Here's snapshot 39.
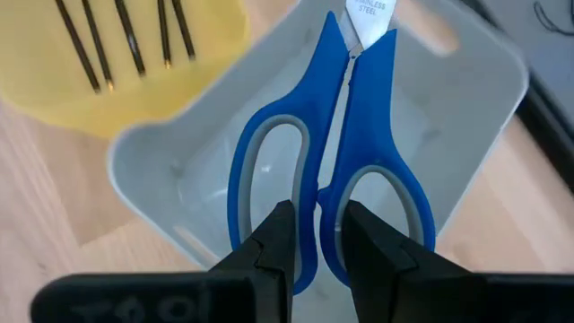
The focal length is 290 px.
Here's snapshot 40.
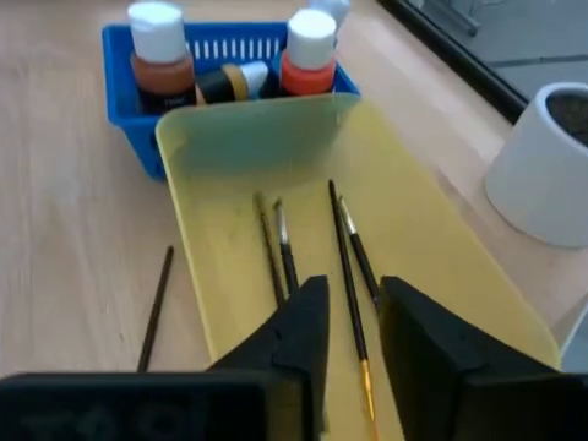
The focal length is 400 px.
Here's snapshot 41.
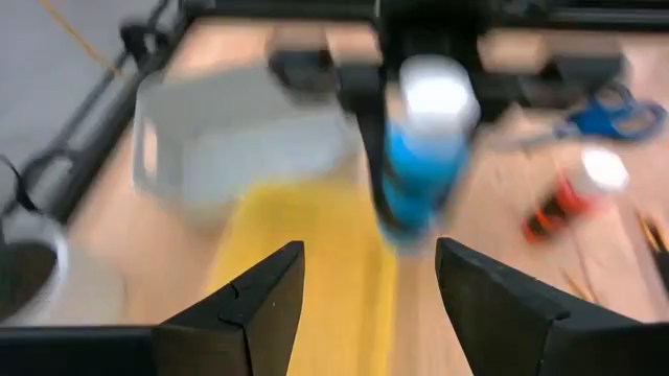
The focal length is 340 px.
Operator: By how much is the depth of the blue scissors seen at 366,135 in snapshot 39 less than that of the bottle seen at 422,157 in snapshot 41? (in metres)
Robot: 0.043 metres.
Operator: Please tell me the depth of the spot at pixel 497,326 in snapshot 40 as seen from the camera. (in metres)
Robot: 0.165 metres.
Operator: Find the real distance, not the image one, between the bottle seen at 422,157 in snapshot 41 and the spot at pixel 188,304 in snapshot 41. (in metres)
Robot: 0.245 metres.
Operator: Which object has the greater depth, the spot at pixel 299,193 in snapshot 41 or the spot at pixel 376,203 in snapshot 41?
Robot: The spot at pixel 299,193 in snapshot 41.
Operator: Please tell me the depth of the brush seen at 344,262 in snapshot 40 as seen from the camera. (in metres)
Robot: 0.240 metres.
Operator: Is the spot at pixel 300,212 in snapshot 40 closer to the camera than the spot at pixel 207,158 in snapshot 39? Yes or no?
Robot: No.
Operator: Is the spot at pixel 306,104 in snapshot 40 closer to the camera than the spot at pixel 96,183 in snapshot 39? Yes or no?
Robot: No.
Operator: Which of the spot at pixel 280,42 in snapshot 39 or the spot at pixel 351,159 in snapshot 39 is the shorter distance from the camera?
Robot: The spot at pixel 351,159 in snapshot 39.
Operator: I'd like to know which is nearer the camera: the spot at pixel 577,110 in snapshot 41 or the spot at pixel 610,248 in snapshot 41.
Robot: The spot at pixel 577,110 in snapshot 41.
